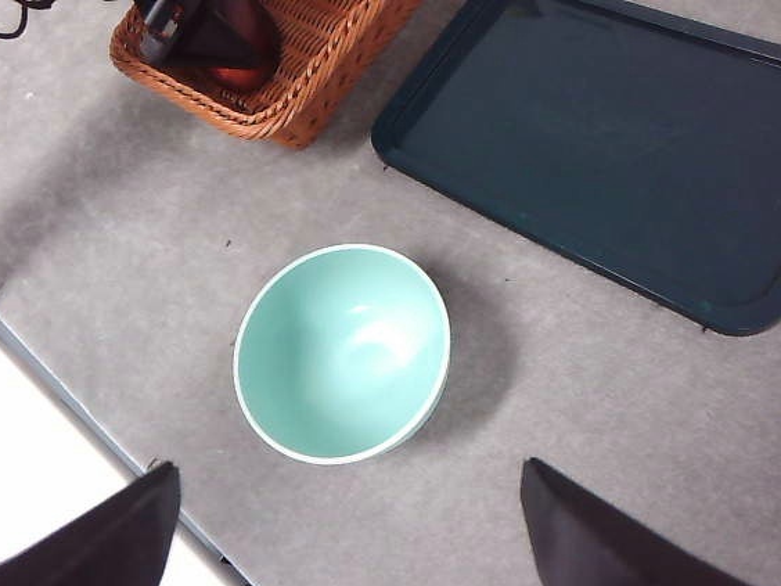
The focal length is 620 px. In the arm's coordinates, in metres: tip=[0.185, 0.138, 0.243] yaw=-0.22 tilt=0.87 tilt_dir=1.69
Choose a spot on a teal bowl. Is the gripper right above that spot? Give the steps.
Teal bowl: pixel (344, 342)
Going straight down, the gripper lands at: (513, 567)
Gap right in the picture ≈ -0.086 m
Gap up in the picture ≈ 0.129 m
Picture right, in the arm's axes = (cos(yaw), sin(yaw)) = (cos(-0.22), sin(-0.22)) = (0.976, -0.218)
Picture up, in the arm's axes = (-sin(yaw), cos(yaw)) = (0.218, 0.976)
Move = gap right × picture right + gap up × picture up = -0.086 × (0.976, -0.218) + 0.129 × (0.218, 0.976) = (-0.056, 0.145) m
Target = tip + move = (0.185, 0.138) + (-0.056, 0.145) = (0.129, 0.283) m
Length of the move = √((-0.056)² + 0.145²) = 0.155 m
Lined up (within 0.02 m)? 0.155 ≥ 0.02, so no
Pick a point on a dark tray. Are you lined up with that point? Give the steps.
Dark tray: pixel (611, 128)
Going straight down, the gripper lands at: (513, 567)
Gap right in the picture ≈ 0.083 m
Gap up in the picture ≈ 0.242 m
Picture right, in the arm's axes = (cos(yaw), sin(yaw)) = (cos(-0.22), sin(-0.22)) = (0.976, -0.218)
Picture up, in the arm's axes = (-sin(yaw), cos(yaw)) = (0.218, 0.976)
Move = gap right × picture right + gap up × picture up = 0.083 × (0.976, -0.218) + 0.242 × (0.218, 0.976) = (0.134, 0.218) m
Target = tip + move = (0.185, 0.138) + (0.134, 0.218) = (0.319, 0.356) m
Length of the move = √(0.134² + 0.218²) = 0.256 m
Lined up (within 0.02 m)? 0.256 ≥ 0.02, so no
